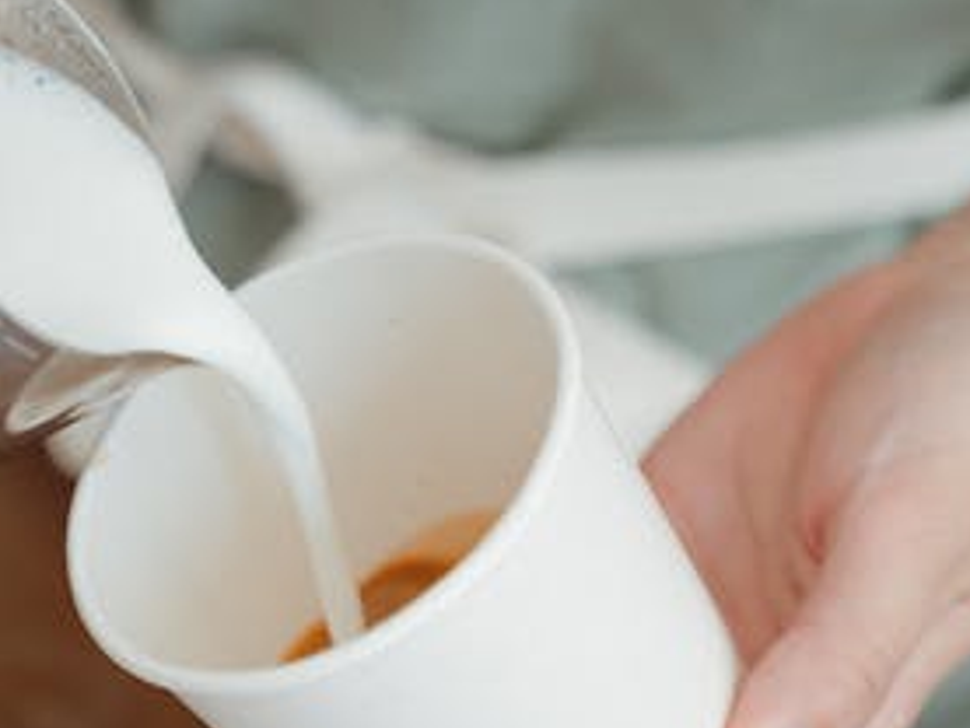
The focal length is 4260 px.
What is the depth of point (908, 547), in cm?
64.9
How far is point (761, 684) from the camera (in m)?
0.630
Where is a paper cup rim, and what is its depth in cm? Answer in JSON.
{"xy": [428, 596], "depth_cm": 56.6}
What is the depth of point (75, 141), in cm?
58.8
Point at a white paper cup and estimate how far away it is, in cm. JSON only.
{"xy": [492, 659], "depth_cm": 57.5}
